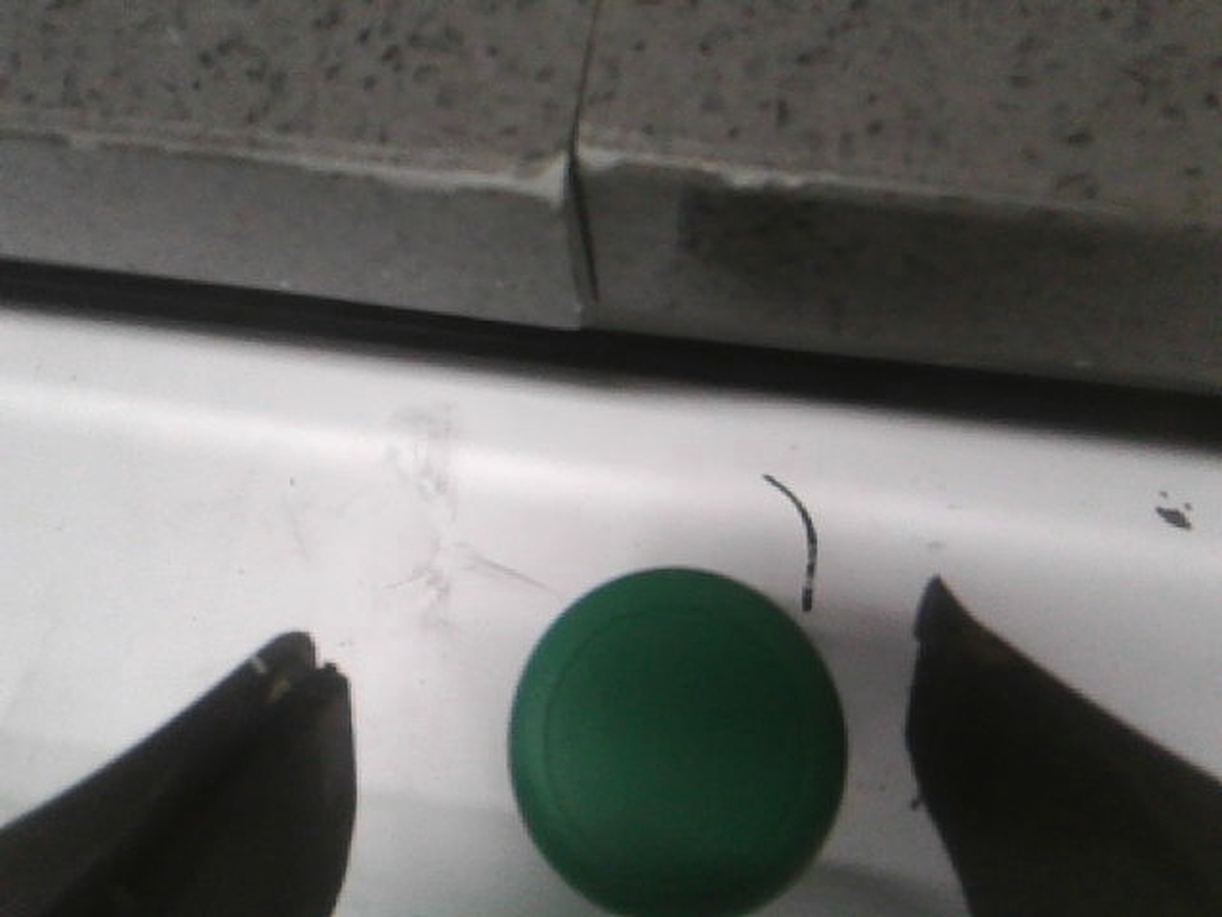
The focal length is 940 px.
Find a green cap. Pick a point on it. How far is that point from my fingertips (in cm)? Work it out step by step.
Where the fingertips would meet: at (629, 694), depth ≈ 11.7 cm
Green cap: at (676, 744), depth ≈ 10.4 cm
Ahead = object depth - fingertip depth = 10.4 - 11.7 = -1.3 cm
Right of the fingertips ≈ 0.5 cm
Down from the fingertips ≈ 0.2 cm
Total distance = sqrt(ahead^2 + right^2 + down^2) = sqrt((-1.3)^2 + 0.5^2 + 0.2^2) = 1.4 cm
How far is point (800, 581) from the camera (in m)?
0.183
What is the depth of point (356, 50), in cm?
11.0
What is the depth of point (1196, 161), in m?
0.101
